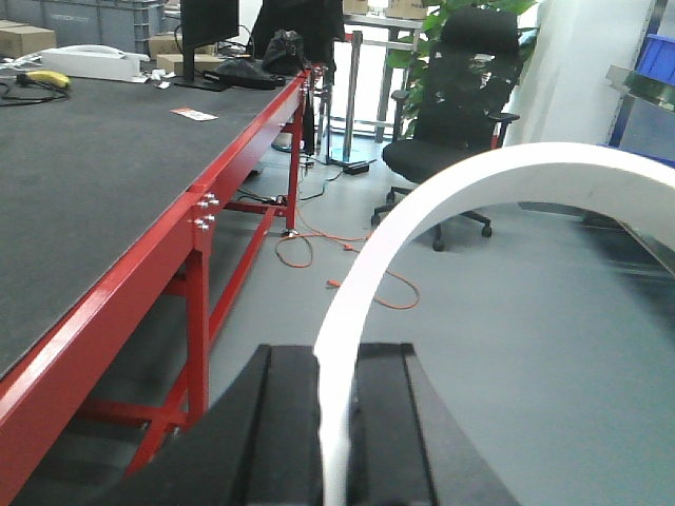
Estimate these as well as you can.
Judge whether pixel (600, 101) lies more than 6.1 m away from the camera. Yes or no? no
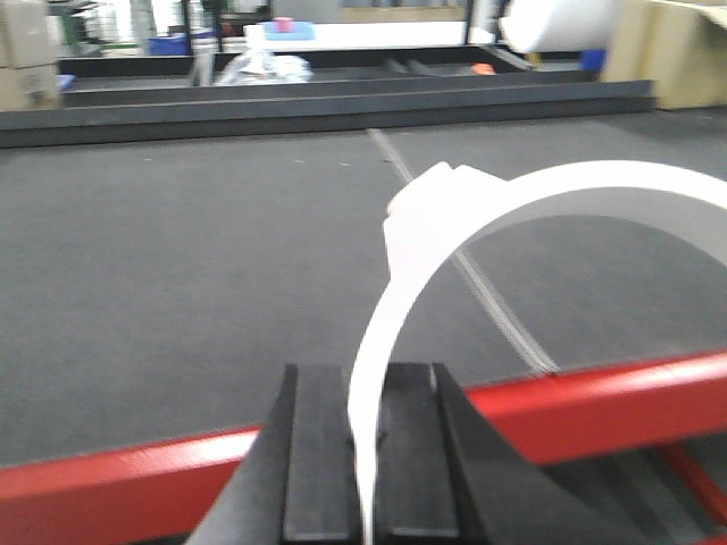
Judge whether pixel (156, 262) lies more than 1.2 m away from the camera. Yes or no? no
